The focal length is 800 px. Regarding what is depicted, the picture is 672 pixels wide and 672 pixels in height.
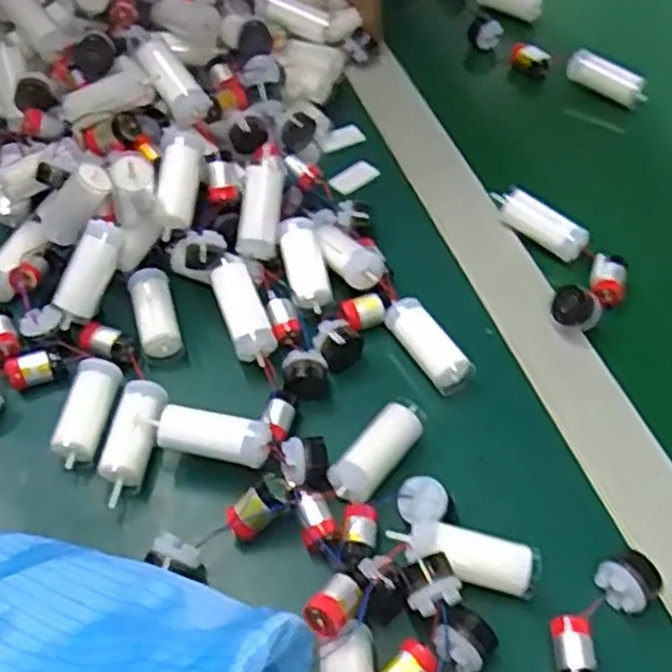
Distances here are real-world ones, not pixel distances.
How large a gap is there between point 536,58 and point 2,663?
1.639 ft

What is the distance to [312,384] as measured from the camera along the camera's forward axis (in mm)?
389

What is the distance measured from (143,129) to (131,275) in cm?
8.7

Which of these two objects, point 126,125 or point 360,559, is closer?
point 360,559

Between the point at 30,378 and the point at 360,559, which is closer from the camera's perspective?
the point at 360,559

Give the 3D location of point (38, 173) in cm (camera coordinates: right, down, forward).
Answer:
(-15.7, -8.6, 42.3)

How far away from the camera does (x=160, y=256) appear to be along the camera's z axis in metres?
0.440

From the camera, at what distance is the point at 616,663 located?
313 mm

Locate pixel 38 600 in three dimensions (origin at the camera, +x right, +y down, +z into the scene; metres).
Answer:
(-0.099, 0.088, 0.264)

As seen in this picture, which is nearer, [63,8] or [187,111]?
[187,111]

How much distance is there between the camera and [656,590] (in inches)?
12.63

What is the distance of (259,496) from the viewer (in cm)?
33.9

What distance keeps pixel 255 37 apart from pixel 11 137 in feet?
0.525

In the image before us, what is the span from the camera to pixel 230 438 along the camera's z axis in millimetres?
349

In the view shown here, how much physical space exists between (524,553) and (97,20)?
37.2cm

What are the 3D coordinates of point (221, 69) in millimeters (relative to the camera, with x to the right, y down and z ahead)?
(-67, -156, 469)

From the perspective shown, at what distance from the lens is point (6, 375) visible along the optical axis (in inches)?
15.69

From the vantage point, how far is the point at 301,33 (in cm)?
53.2

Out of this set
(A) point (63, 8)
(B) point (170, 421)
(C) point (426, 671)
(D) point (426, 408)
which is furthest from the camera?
(A) point (63, 8)

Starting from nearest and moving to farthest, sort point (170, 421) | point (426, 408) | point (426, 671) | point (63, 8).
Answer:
point (426, 671), point (170, 421), point (426, 408), point (63, 8)

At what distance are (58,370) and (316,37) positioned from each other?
0.926 ft

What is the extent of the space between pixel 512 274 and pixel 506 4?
27.9 cm

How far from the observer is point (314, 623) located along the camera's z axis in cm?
29.9
